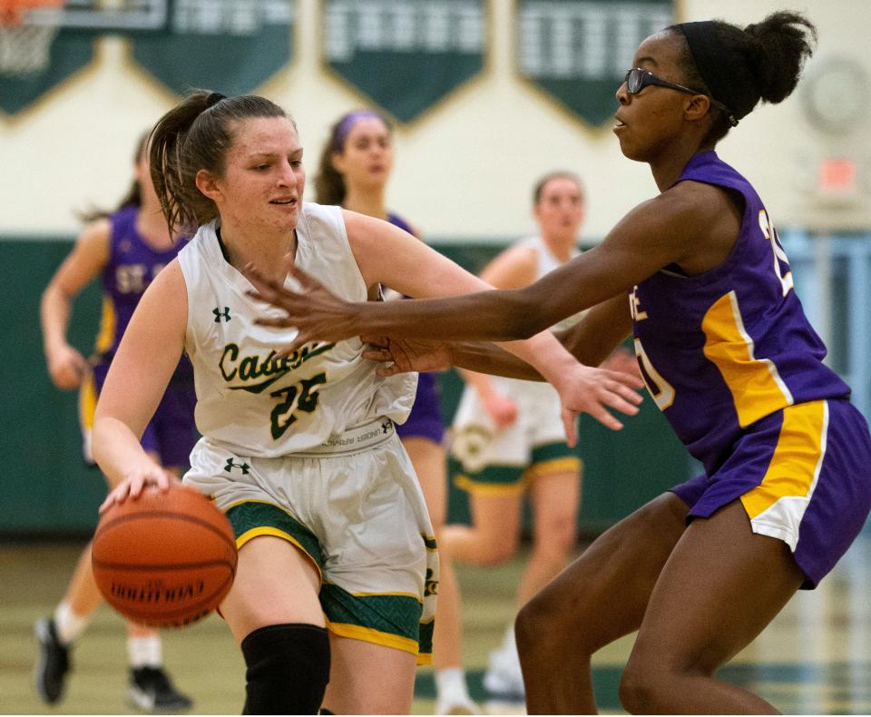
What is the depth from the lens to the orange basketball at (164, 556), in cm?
465.9
